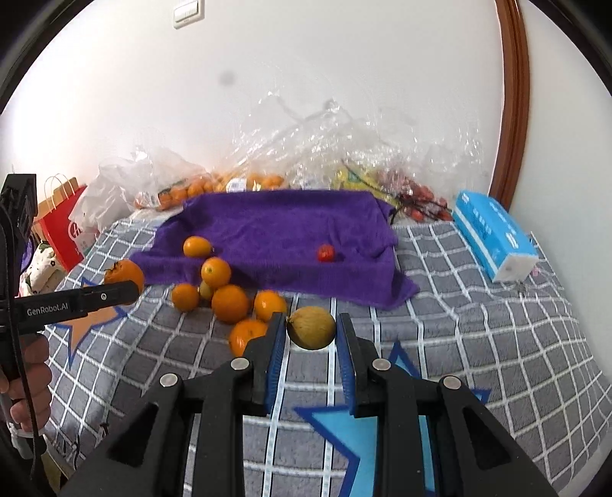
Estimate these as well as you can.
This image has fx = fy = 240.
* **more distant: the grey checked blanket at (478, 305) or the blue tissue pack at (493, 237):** The blue tissue pack.
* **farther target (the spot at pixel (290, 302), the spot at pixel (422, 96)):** The spot at pixel (422, 96).
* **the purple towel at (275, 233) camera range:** 36.2 cm.
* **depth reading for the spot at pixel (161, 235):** 31.4 cm.
